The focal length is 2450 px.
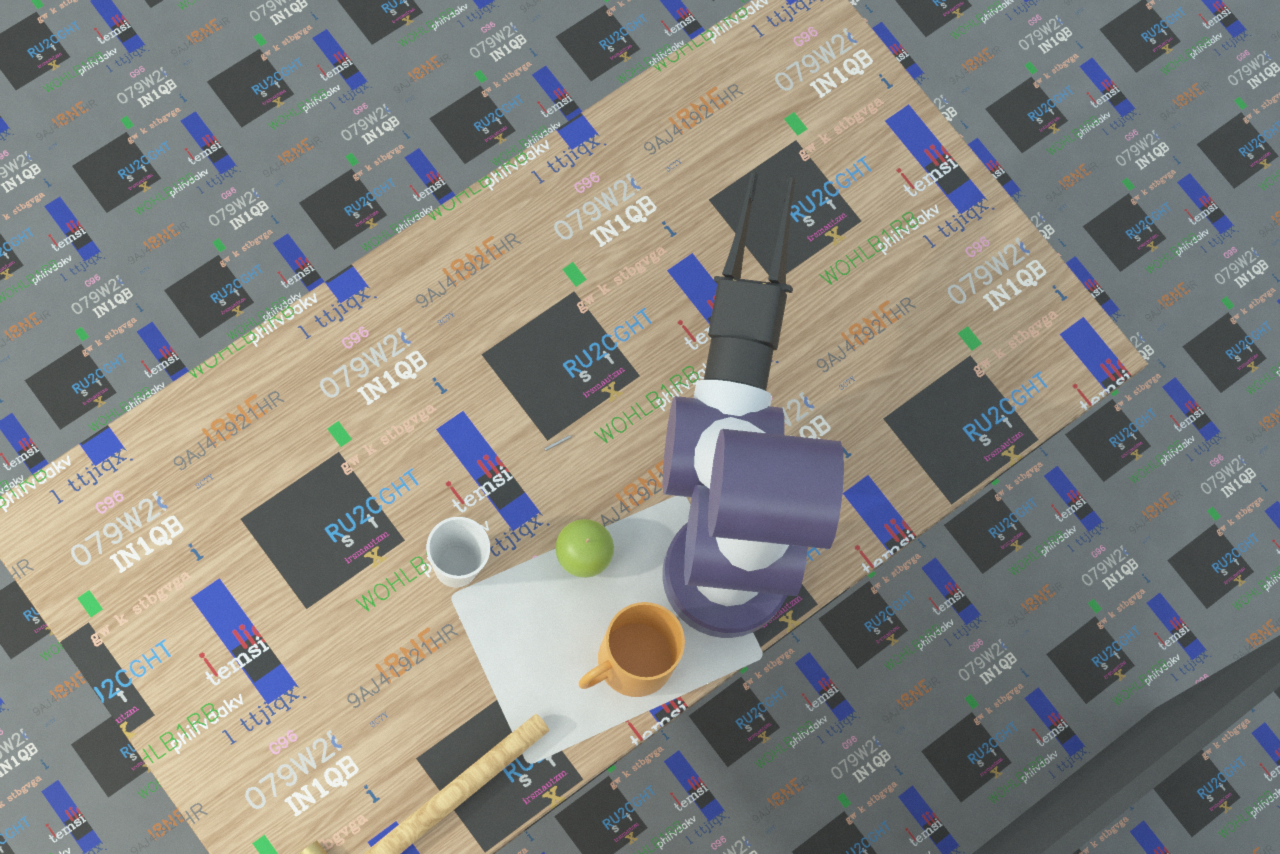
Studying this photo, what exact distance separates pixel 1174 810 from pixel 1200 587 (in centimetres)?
33.6

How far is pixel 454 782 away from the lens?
8.721 feet

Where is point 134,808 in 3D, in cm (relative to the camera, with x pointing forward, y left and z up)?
(337.0, 69.6, -52.6)

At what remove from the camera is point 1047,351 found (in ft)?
9.506

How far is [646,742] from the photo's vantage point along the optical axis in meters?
3.469

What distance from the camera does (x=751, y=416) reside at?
8.663 feet

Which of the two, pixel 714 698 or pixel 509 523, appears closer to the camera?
pixel 509 523

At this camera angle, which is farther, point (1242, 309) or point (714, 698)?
point (1242, 309)

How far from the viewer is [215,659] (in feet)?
8.831

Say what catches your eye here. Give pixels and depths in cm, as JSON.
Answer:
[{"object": "mug", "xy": [638, 650], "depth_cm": 273.9}]

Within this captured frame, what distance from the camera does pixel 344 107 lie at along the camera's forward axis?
145.65 inches

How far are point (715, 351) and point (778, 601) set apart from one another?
0.296 m

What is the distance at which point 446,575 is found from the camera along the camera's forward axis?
8.710 feet

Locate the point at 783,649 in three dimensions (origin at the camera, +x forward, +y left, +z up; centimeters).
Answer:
(352.8, -20.7, -32.1)

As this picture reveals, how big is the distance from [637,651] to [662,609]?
102 millimetres

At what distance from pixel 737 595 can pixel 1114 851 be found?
1.076 metres

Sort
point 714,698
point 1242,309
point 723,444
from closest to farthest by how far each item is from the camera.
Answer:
point 723,444 → point 714,698 → point 1242,309

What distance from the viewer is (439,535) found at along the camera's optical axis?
2694 mm
